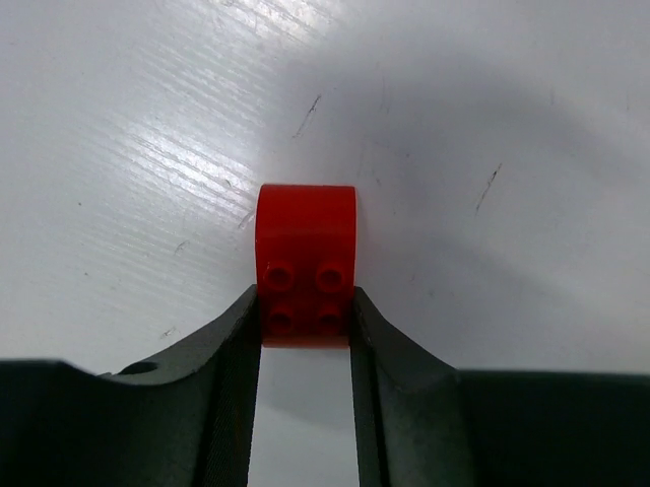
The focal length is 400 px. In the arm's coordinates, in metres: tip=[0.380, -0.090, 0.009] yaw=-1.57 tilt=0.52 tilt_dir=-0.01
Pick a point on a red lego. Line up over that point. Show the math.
Red lego: at (306, 223)
Going straight down, the gripper lands at: (308, 293)
Error right in the picture ≈ 0.001 m
Error up in the picture ≈ 0.033 m
Picture right, in the arm's axes = (cos(yaw), sin(yaw)) = (cos(-1.57), sin(-1.57)) = (0.001, -1.000)
Picture up, in the arm's axes = (-sin(yaw), cos(yaw)) = (1.000, 0.001)
Move = error right * picture right + error up * picture up = 0.001 * (0.001, -1.000) + 0.033 * (1.000, 0.001) = (0.033, -0.001) m
Goal = tip + move = (0.380, -0.090) + (0.033, -0.001) = (0.413, -0.091) m
Distance to move = sqrt(0.033^2 + (-0.001)^2) = 0.033 m
Lined up before the move (within 0.02 m)? 0.033 >= 0.02, so no
